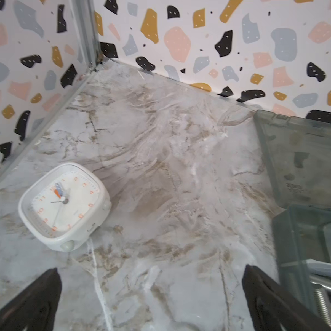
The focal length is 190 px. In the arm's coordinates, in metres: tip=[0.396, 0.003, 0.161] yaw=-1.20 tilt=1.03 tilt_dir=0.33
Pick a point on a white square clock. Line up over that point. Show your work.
White square clock: pixel (63, 205)
Where the gripper would land: (141, 291)
Gap right in the picture ≈ -0.101 m
Gap up in the picture ≈ 0.086 m
Picture right, in the arm's axes = (cos(yaw), sin(yaw)) = (cos(-1.20), sin(-1.20)) = (0.362, -0.932)
Picture up, in the arm's axes = (-sin(yaw), cos(yaw)) = (0.932, 0.362)
Move = gap right · picture right + gap up · picture up = -0.101 · (0.362, -0.932) + 0.086 · (0.932, 0.362) = (0.044, 0.125) m
New position = tip + move = (0.396, 0.003) + (0.044, 0.125) = (0.440, 0.128) m
Length of the move = √(0.044² + 0.125²) = 0.133 m
Already lined up (within 0.02 m)? 0.133 ≥ 0.02, so no
